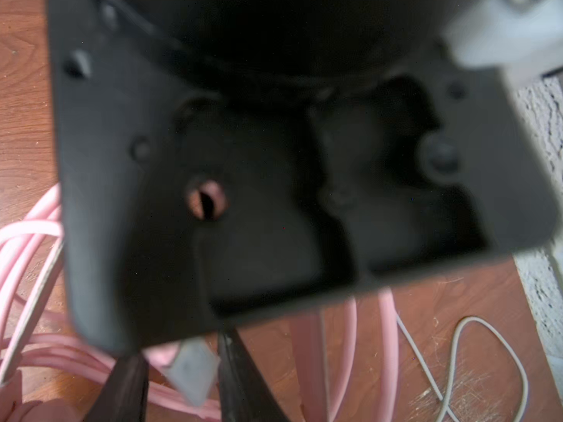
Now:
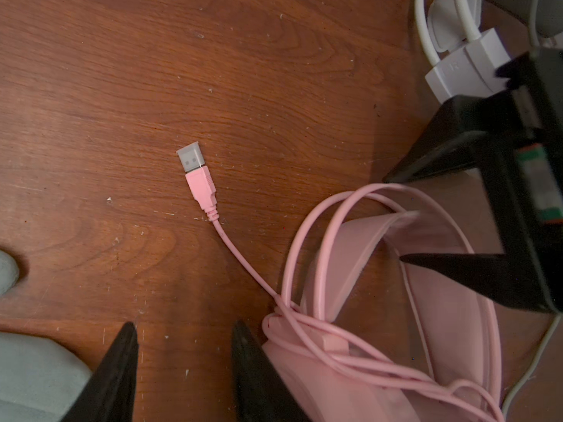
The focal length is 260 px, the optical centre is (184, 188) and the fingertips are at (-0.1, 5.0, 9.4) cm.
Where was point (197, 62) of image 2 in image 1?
out of view
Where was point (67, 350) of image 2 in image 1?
out of view
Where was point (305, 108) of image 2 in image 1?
[25, 124]
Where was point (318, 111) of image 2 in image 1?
[43, 118]
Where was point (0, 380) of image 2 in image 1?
out of view
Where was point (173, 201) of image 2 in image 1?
out of view
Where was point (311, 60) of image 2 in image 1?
[8, 70]
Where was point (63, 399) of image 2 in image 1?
out of view
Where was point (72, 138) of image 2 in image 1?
out of view
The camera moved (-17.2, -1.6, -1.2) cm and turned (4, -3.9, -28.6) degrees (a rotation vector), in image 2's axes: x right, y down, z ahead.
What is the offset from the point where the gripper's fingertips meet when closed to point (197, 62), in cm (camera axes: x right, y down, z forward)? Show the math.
Match in image 1: out of view, so can't triangulate
Estimated depth ≈ 19.1 cm
Right of the camera ≈ 1.0 cm
Down from the camera ≈ -8.7 cm
Offset = (right, down, depth) − fingertips = (1.0, -8.7, 19.1) − (-0.1, 5.0, 9.4) = (1.1, -13.7, 9.7) cm
Would the fingertips close on that exact spot? no
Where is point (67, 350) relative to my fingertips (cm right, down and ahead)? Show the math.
Match in image 1: out of view, so can't triangulate
Estimated depth ≈ 15.4 cm
Right of the camera ≈ -6.9 cm
Down from the camera ≈ 9.1 cm
Offset = (right, down, depth) − fingertips = (-6.9, 9.1, 15.4) − (-0.1, 5.0, 9.4) = (-6.8, 4.1, 6.0) cm
Would the fingertips close on that exact spot? no
